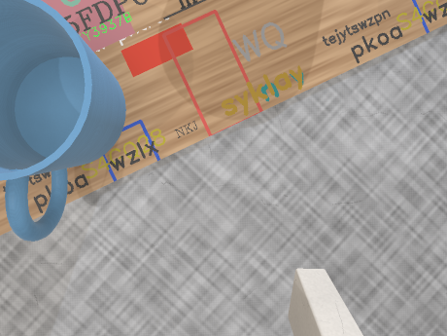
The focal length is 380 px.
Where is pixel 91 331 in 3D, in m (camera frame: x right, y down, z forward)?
(-0.097, 0.119, 0.273)

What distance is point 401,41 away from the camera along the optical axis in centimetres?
28.7

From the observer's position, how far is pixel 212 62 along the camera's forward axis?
0.885 feet

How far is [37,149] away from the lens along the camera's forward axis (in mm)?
253

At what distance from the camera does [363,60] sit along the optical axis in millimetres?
284

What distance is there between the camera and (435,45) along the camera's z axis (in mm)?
294

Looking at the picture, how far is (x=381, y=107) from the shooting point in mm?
291

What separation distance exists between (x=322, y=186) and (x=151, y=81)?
0.484 feet

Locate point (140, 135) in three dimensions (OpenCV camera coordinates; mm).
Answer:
(-60, -23, 266)

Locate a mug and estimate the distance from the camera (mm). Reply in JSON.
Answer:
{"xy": [8, 96], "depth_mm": 237}

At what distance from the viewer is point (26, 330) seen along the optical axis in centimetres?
26.6

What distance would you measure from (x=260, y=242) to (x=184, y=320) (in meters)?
0.080

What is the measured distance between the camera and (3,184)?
0.255 meters
